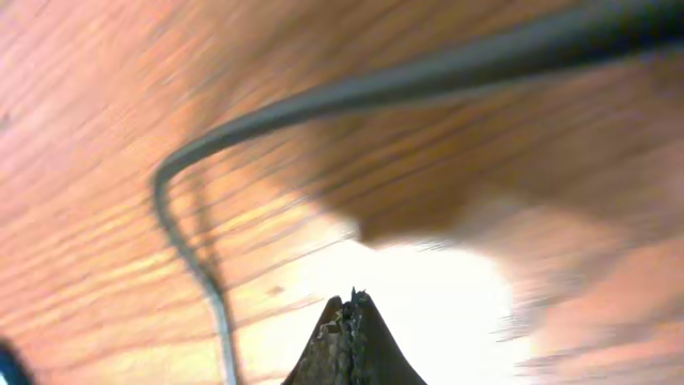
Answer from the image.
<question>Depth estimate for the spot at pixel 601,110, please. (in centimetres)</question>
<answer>9.3 centimetres</answer>
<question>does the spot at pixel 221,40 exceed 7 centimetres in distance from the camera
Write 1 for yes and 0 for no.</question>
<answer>1</answer>
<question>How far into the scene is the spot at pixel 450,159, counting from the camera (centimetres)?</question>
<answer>10.7 centimetres</answer>
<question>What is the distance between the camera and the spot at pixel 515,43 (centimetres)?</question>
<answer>9.4 centimetres</answer>
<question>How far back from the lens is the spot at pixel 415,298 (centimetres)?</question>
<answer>12.1 centimetres</answer>
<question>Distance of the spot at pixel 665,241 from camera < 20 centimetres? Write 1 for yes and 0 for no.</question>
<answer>1</answer>
